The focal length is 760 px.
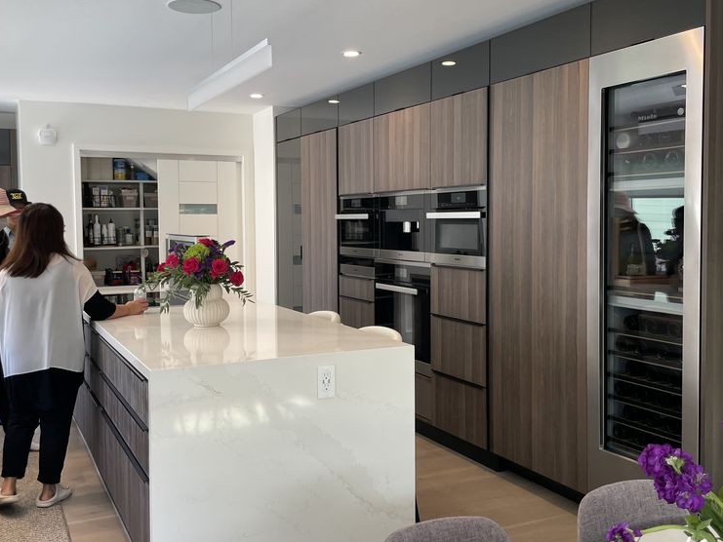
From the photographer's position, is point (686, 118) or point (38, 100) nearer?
point (686, 118)

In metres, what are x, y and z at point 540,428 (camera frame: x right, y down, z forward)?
(0.88, 0.78, 3.76)

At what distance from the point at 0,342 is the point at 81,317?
0.40 m

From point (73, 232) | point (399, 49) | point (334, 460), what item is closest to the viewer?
point (334, 460)

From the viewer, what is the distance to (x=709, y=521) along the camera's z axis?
3.11ft

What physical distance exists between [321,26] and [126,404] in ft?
7.09

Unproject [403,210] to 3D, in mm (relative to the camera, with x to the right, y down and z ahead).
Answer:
(270, -395, 4888)

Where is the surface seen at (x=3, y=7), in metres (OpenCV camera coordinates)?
(-1.72, -1.27, 3.59)

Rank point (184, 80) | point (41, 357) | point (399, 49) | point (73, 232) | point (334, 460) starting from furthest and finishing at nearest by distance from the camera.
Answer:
point (73, 232) → point (184, 80) → point (399, 49) → point (41, 357) → point (334, 460)

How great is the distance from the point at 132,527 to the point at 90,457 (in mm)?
1532

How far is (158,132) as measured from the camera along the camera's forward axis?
6.92 meters

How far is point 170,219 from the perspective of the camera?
762 cm

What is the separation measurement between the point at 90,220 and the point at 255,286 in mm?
1985

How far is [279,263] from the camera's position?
22.6 feet

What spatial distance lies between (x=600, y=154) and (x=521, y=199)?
0.58 metres

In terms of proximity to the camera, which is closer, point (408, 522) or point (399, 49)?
point (408, 522)

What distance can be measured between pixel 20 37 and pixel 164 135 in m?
2.75

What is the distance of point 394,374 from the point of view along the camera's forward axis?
2.85 meters

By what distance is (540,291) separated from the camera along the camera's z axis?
3.71 m

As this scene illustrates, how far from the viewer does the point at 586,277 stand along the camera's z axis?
11.2ft

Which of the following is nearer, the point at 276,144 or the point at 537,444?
the point at 537,444

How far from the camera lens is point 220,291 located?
331cm

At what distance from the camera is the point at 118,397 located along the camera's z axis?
3.11m
